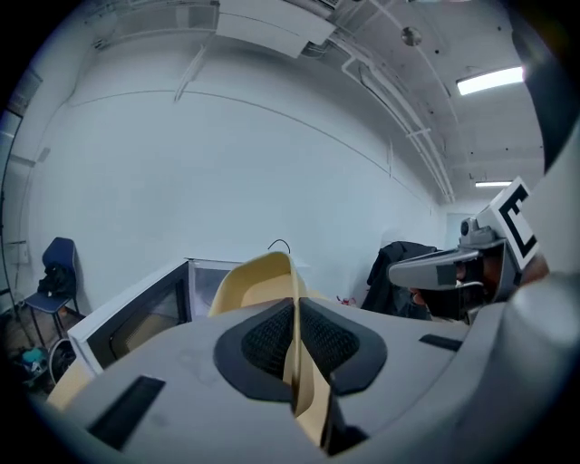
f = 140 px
Let me know whether the container at x=258, y=282 is farther from the camera than 9 cm. Write 1 for yes and 0 for no.
=> 1
I want to know how far the spot at x=357, y=277 is from the camera. (in centimeters) Digits only.
=> 148.0
Find the depth of the spot at x=265, y=132. (in centimeters) Digits only.
=> 94.0
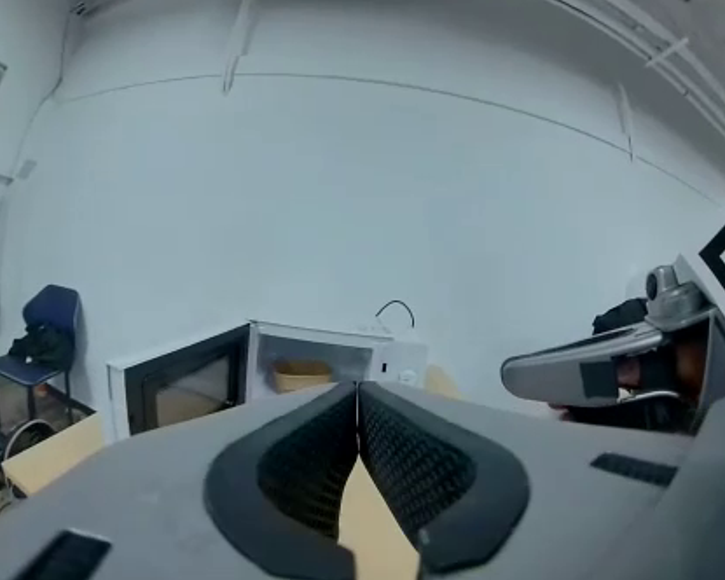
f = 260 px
Let me know whether the spot at x=378, y=299 is farther from the camera than 80 cm. Write 1 for yes and 0 for no.
=> 1
I want to know how far the container at x=303, y=378 is from the camera. (in centimeters) Digits only.
=> 67.3
Find the depth of the spot at x=292, y=44. (in centimeters) Digits only.
=> 103.5
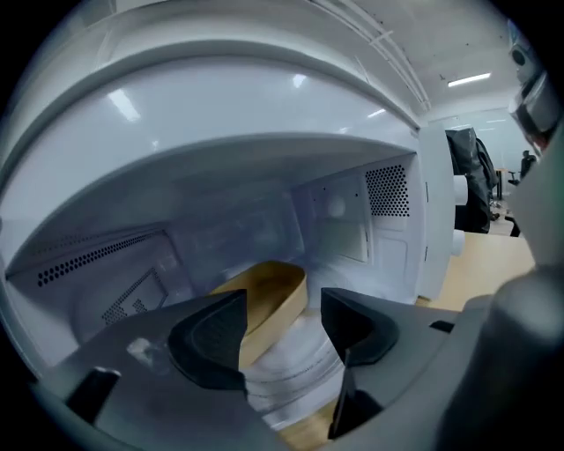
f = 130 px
Let me know whether the spot at x=209, y=328 is farther from the camera than 2 cm. Write 1 for yes and 0 for no.
=> 1
I want to know how far the spot at x=382, y=180 is from the camera. (in centimeters) Digits only.
=> 12.5
Find the depth of the spot at x=304, y=299. (in centimeters) Digits only.
=> 15.3
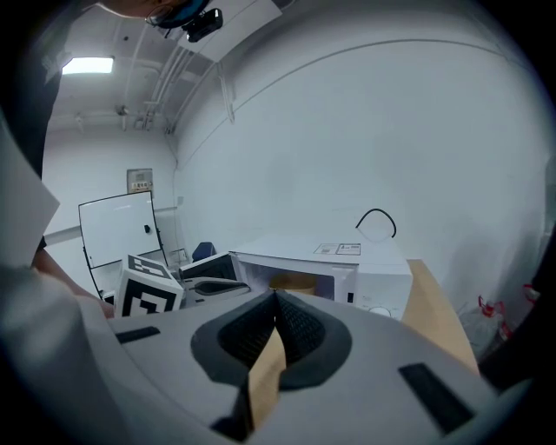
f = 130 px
Let me know whether the spot at x=206, y=210 is farther from the camera than 190 cm. Write 1 for yes and 0 for no.
=> 0
I want to know how far the container at x=294, y=282 is from the camera. (in centimeters) Digits only.
=> 46.5
Find the depth of the spot at x=254, y=197. (in centimeters) Digits only.
=> 101.5
